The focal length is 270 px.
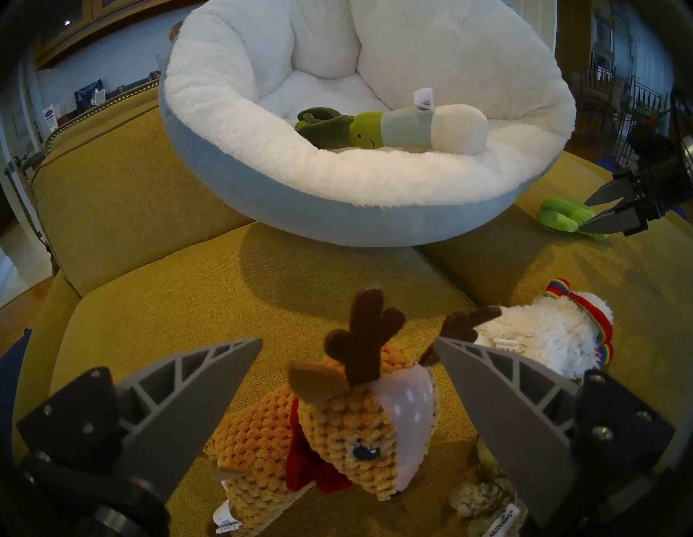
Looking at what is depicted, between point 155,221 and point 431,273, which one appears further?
point 155,221

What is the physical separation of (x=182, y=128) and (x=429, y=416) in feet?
0.919

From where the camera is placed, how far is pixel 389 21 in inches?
11.37

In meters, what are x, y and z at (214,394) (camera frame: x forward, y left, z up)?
(0.078, 0.042, -0.040)

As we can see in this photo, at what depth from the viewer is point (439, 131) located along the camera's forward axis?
256 mm

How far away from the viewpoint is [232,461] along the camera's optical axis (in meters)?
0.124

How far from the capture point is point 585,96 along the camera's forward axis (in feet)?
6.616

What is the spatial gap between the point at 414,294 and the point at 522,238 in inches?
7.36

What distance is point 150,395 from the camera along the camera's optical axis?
63 mm

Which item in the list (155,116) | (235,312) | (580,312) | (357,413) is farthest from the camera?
(155,116)

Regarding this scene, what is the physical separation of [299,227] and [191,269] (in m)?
0.212

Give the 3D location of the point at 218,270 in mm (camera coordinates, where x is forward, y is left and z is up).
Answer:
(345, 171, -3)

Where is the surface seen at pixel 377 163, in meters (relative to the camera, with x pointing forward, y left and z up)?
(0.232, -0.028, 0.094)

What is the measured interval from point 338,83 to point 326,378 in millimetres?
499

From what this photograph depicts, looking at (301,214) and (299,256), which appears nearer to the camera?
(301,214)

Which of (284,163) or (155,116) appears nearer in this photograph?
(284,163)

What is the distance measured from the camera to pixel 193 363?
78 millimetres

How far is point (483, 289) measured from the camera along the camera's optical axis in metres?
0.331

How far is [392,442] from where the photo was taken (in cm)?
10.0

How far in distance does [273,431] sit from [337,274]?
205 mm

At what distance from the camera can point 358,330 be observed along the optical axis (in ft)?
0.300

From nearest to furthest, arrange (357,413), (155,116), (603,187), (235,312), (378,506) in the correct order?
(357,413) → (378,506) → (235,312) → (603,187) → (155,116)

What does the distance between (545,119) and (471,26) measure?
14.4 centimetres
